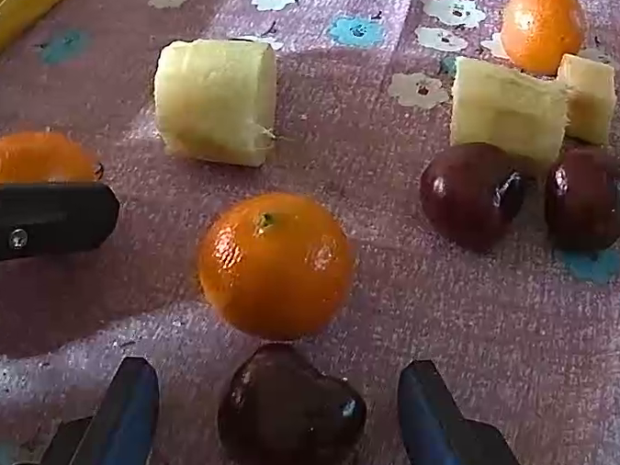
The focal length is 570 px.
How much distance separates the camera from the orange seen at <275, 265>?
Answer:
~0.119 m
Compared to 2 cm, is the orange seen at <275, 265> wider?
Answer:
Yes
